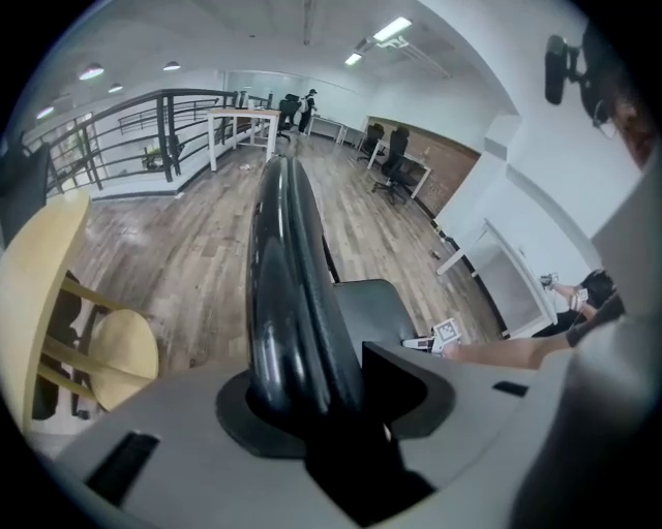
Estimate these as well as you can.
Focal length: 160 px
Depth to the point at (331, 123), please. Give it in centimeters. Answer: The point at (331, 123) sits about 479.0 cm away.
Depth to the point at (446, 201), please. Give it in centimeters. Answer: The point at (446, 201) sits about 237.8 cm away.
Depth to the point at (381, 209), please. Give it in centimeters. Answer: The point at (381, 209) sits about 213.2 cm away.
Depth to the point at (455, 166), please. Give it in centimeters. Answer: The point at (455, 166) sits about 210.0 cm away.
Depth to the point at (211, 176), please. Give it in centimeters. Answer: The point at (211, 176) sits about 150.6 cm away.
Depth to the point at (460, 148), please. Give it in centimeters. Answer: The point at (460, 148) sits about 191.7 cm away.
